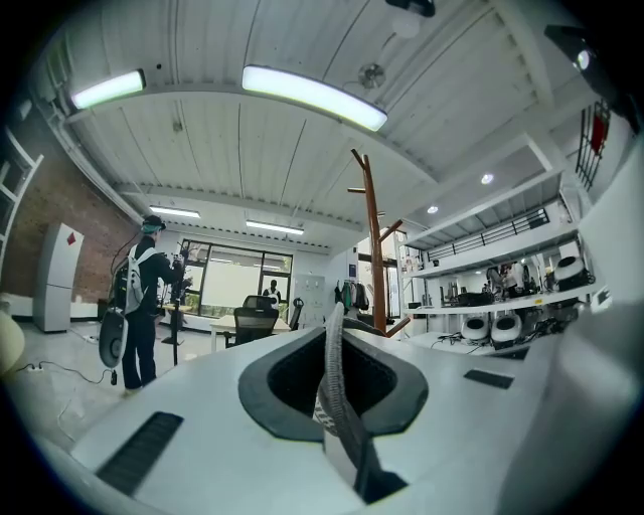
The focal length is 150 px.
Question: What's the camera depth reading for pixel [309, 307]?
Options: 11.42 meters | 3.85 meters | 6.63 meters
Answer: 3.85 meters

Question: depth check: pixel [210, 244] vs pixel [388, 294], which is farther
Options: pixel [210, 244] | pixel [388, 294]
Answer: pixel [388, 294]

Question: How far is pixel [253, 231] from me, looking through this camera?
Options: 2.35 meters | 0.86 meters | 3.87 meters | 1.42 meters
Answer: 3.87 meters

